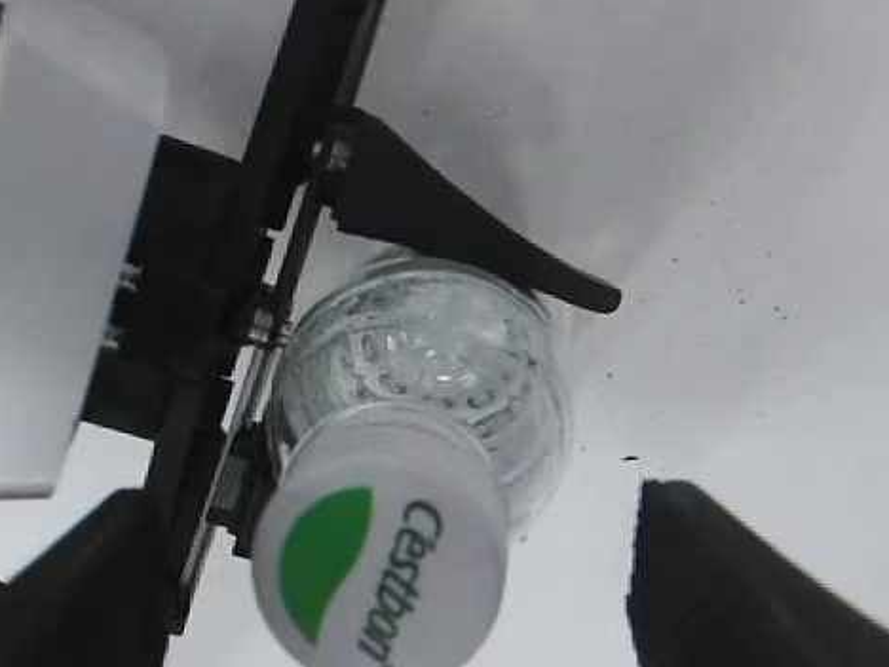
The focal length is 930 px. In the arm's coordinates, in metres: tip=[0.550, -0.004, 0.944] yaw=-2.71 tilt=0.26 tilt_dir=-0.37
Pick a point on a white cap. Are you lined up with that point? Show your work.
White cap: at (382, 529)
Going straight down, the gripper lands at: (401, 556)
Error right in the image ~ 0.000 m
Error up in the image ~ 0.009 m
Image right, in the arm's axes = (cos(yaw), sin(yaw)) = (cos(-2.71), sin(-2.71)) = (-0.908, -0.418)
Image up, in the arm's axes = (-sin(yaw), cos(yaw)) = (0.418, -0.908)
Move = error right * image right + error up * image up = 0.000 * (-0.908, -0.418) + 0.009 * (0.418, -0.908) = (0.004, -0.008) m
New position = tip + move = (0.550, -0.004) + (0.004, -0.008) = (0.554, -0.012) m
Distance to move = sqrt(0.004**2 + (-0.008)**2) = 0.009 m
Lined up (within 0.02 m)? 0.009 < 0.02, so yes
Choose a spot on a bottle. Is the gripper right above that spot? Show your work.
Bottle: at (416, 415)
Going straight down, the gripper lands at: (401, 556)
Error right in the image ~ 0.001 m
Error up in the image ~ 0.018 m
Image right, in the arm's axes = (cos(yaw), sin(yaw)) = (cos(-2.71), sin(-2.71)) = (-0.908, -0.418)
Image up, in the arm's axes = (-sin(yaw), cos(yaw)) = (0.418, -0.908)
Move = error right * image right + error up * image up = 0.001 * (-0.908, -0.418) + 0.018 * (0.418, -0.908) = (0.007, -0.017) m
New position = tip + move = (0.550, -0.004) + (0.007, -0.017) = (0.557, -0.021) m
Distance to move = sqrt(0.007**2 + (-0.017)**2) = 0.018 m
Lined up (within 0.02 m)? 0.018 < 0.02, so yes
